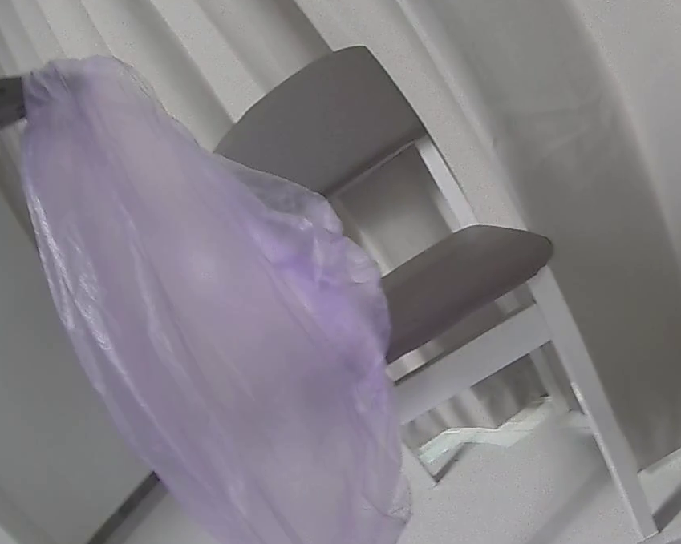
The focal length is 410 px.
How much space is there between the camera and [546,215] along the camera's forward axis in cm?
42.6

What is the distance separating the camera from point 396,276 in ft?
1.932

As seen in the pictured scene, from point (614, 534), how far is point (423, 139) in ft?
2.227

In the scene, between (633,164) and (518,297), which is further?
(633,164)

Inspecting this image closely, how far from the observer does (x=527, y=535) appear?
20.15 inches

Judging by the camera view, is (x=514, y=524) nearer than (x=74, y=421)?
Yes

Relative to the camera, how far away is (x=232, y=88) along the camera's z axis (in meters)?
0.794

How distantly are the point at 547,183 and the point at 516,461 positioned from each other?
0.548 m

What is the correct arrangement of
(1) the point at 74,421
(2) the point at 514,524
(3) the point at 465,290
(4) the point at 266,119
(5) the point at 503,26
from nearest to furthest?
(3) the point at 465,290 < (5) the point at 503,26 < (2) the point at 514,524 < (4) the point at 266,119 < (1) the point at 74,421

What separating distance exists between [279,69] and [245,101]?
0.092 m

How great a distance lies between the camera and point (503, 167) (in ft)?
1.399

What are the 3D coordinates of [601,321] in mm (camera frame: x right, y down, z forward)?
(310, 45, 434)

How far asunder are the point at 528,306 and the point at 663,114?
0.242 m

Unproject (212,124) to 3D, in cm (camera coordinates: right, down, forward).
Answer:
(-26.1, -29.9, 86.7)

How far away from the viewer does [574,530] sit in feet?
1.506

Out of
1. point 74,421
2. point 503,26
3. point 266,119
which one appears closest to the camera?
point 503,26

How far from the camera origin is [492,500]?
63.8cm

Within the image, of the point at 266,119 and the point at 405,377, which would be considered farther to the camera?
the point at 266,119

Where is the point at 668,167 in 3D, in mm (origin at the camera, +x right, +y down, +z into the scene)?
(327, -134, 358)

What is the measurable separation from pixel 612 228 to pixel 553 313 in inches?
6.24

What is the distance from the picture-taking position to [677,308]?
16.22 inches

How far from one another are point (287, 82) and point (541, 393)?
0.756 metres

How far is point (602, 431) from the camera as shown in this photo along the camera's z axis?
0.356m
